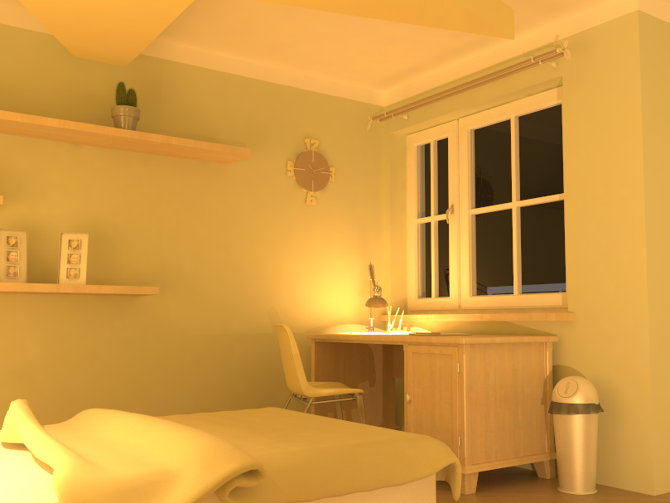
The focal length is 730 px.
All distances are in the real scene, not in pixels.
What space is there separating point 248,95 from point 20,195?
4.84 ft

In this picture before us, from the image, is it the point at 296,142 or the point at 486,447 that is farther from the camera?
the point at 296,142

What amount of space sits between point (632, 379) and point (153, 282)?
2.56 meters

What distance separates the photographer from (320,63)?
4602 mm

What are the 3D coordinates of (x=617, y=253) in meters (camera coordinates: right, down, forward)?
(1.38, 0.01, 3.53)

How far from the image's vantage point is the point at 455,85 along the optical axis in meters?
4.57

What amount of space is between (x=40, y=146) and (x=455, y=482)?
9.11 feet

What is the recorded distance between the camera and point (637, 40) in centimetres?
351

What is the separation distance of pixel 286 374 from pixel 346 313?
936 millimetres

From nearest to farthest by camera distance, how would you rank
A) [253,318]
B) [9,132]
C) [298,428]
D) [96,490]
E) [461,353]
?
[96,490], [298,428], [461,353], [9,132], [253,318]

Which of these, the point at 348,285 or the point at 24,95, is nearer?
the point at 24,95

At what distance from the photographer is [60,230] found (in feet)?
12.7

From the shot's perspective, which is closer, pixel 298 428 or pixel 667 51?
pixel 298 428

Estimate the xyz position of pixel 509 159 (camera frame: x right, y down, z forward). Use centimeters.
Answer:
(105, -55, 436)

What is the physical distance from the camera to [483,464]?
11.2 feet

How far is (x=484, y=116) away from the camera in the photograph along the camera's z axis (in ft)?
14.8

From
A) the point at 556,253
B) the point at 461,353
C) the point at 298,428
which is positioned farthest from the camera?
the point at 556,253

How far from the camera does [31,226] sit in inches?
150

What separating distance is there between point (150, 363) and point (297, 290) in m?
1.03

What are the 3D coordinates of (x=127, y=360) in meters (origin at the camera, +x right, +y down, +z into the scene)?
(-1.12, 0.59, 4.02)

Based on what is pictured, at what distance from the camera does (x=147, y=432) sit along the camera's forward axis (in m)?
2.20

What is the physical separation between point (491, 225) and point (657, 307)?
1.25 m

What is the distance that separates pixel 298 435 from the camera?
239 centimetres
